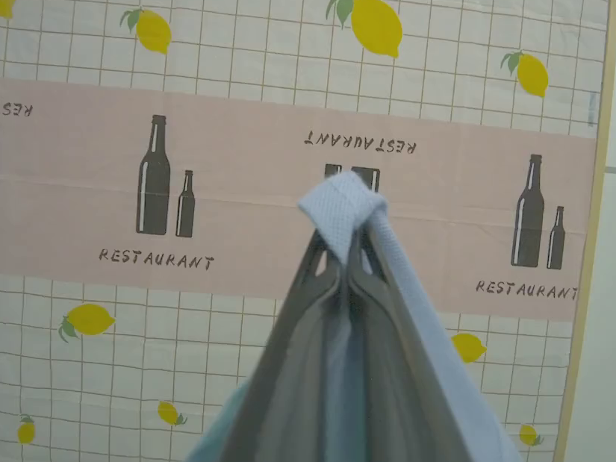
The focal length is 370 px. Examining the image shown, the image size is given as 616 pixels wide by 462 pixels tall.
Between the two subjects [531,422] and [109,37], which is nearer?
[109,37]

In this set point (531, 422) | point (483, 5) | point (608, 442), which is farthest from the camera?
point (608, 442)

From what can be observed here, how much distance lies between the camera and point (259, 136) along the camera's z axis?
544mm

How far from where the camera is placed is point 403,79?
1.740 feet

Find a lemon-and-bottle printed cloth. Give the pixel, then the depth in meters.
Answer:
[151, 170], 0.552 meters

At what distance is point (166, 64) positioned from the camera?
20.96 inches

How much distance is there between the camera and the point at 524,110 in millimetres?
533

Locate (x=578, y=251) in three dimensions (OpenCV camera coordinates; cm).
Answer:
(43.0, 3.4, 55.7)

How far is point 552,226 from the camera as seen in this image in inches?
21.78

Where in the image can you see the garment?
(343, 204)

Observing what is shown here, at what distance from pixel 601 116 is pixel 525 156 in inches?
5.59

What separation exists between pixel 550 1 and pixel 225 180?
1.886ft

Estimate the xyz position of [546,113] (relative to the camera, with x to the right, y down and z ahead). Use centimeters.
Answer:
(37.0, -18.2, 53.3)

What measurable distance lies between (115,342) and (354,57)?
567 mm

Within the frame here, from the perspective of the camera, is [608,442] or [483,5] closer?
[483,5]

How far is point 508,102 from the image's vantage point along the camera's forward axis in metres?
0.53

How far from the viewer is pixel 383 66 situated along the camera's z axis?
52.8 cm

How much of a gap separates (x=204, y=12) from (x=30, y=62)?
0.27m

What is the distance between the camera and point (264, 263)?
56.7 centimetres
